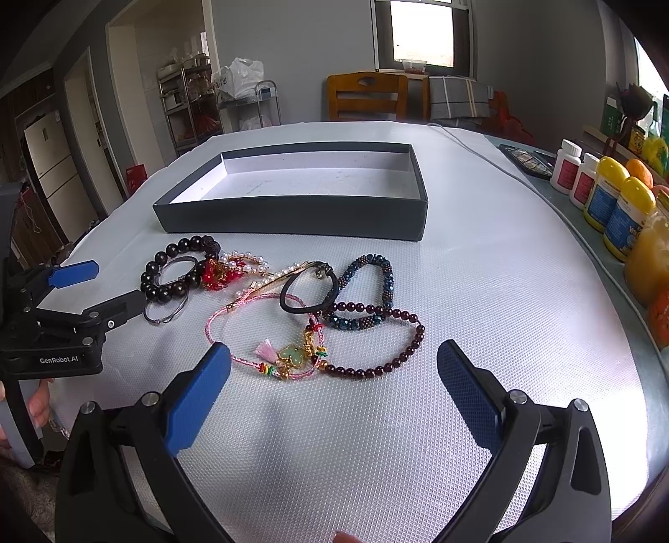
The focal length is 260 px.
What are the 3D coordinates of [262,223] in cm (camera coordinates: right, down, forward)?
(-6.5, -4.8, 23.6)

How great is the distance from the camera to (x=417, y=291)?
18.0 centimetres

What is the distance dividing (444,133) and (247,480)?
26.86 inches

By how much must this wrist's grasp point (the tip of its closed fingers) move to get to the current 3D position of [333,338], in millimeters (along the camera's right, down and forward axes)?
(0, 4, 29)

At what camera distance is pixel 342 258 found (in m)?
0.21

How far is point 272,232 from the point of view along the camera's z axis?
24.2cm

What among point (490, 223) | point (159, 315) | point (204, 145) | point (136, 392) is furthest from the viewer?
point (204, 145)

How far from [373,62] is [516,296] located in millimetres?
1406

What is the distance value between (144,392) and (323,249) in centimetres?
18.4

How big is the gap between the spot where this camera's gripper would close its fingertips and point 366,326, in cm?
3.5

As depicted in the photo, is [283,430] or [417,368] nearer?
[283,430]

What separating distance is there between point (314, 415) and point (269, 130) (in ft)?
2.29

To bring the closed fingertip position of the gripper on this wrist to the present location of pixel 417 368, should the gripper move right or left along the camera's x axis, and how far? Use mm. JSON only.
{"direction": "right", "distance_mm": 49}

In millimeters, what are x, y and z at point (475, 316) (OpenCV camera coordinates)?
(101, 30, 158)

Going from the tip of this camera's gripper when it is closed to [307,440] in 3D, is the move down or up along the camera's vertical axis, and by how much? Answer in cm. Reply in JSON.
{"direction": "down", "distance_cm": 4.9}

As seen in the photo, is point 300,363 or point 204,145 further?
point 204,145

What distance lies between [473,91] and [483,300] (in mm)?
1214

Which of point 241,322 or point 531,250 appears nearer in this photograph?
point 241,322

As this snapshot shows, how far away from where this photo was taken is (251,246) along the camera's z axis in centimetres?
23.4

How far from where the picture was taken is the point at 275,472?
9.9 cm

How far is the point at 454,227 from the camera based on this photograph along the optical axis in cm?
23.3

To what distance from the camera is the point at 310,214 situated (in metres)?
0.22

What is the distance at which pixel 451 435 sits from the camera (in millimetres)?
105

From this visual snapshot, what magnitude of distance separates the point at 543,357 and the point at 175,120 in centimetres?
296.6

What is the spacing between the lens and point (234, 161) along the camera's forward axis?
1.202 ft

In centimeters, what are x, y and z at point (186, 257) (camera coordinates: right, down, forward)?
(-14.4, -1.6, 22.7)

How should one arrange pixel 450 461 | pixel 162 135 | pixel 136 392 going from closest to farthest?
pixel 450 461 < pixel 136 392 < pixel 162 135
